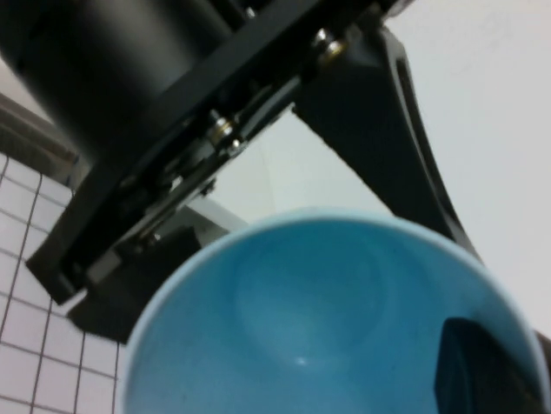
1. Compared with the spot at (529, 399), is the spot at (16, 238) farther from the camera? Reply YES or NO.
YES
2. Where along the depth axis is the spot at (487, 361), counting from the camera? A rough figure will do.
0.09 meters
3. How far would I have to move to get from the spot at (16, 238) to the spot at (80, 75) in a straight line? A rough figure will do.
0.44 meters
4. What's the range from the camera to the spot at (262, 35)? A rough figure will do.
0.12 meters
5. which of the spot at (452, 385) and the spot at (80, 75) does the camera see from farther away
the spot at (80, 75)
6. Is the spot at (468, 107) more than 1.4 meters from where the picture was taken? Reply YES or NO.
NO
